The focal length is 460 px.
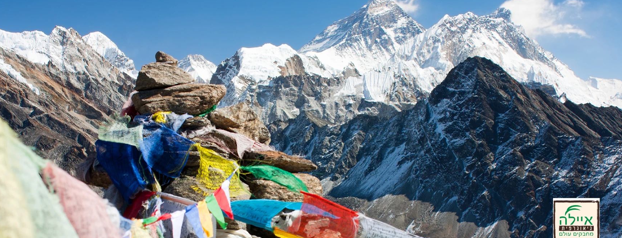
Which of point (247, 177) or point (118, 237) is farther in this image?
point (247, 177)

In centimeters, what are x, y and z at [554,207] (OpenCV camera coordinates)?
(921, 333, 1753)

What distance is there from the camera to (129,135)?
6855 millimetres

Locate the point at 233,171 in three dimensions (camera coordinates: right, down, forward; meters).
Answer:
(-1.32, 0.88, 7.85)

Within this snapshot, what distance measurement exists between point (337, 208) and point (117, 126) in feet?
12.8

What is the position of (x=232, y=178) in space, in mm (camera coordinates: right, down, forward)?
(-1291, 983, 7572)

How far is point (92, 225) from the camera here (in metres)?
2.44

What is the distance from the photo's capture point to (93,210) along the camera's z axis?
2.50m

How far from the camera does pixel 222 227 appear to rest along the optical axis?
19.8 ft

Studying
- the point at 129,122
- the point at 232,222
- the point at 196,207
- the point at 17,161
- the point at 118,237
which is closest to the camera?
the point at 17,161

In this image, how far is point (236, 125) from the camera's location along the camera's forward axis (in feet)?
33.0

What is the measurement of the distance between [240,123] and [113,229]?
7703mm

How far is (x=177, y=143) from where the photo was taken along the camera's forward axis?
7299 millimetres

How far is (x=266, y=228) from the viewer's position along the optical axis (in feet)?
18.3

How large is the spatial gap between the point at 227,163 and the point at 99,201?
5.25m

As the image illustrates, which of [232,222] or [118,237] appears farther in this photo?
[232,222]

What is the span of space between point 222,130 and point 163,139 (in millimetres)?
1844

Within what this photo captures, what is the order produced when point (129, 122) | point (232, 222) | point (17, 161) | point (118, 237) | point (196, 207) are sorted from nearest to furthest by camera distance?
point (17, 161) → point (118, 237) → point (196, 207) → point (232, 222) → point (129, 122)

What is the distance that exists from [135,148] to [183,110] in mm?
2362

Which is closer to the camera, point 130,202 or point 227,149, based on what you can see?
point 130,202

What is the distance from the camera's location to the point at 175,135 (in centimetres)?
736

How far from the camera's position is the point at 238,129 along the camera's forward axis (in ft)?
33.4

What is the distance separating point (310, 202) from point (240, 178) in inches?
122
